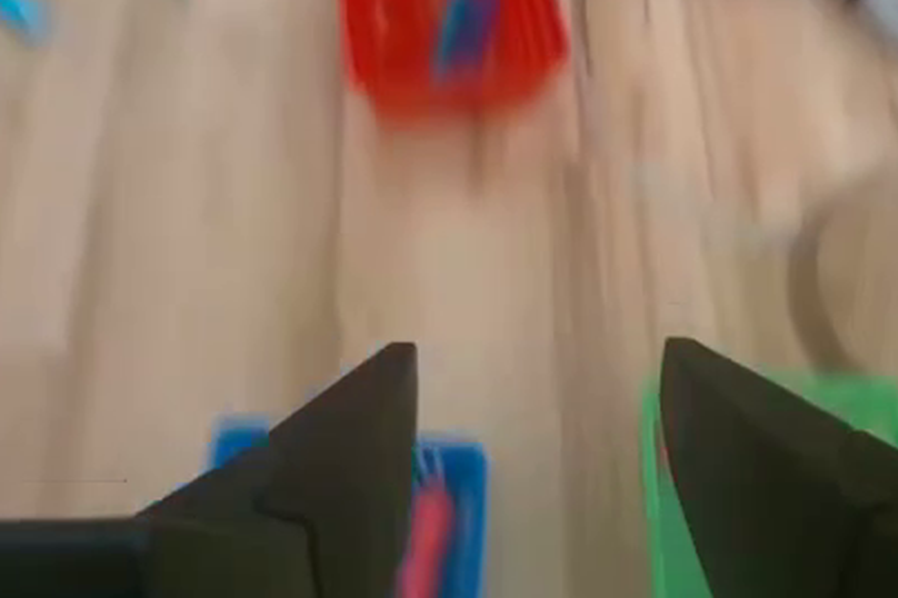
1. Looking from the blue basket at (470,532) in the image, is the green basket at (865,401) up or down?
up
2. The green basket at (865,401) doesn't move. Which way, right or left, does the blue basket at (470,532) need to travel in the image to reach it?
right
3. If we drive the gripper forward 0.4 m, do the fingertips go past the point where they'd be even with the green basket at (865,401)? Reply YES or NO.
YES
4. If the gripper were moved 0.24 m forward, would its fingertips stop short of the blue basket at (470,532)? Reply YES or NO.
NO
